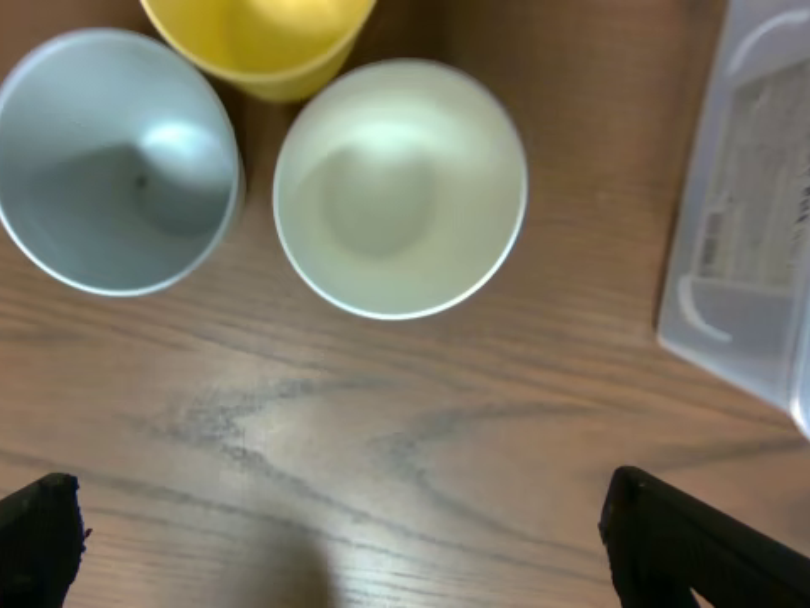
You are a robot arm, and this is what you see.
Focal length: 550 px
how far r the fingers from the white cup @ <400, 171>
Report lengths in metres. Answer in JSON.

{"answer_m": 0.177}

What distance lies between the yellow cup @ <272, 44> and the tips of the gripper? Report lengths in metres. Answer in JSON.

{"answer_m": 0.207}

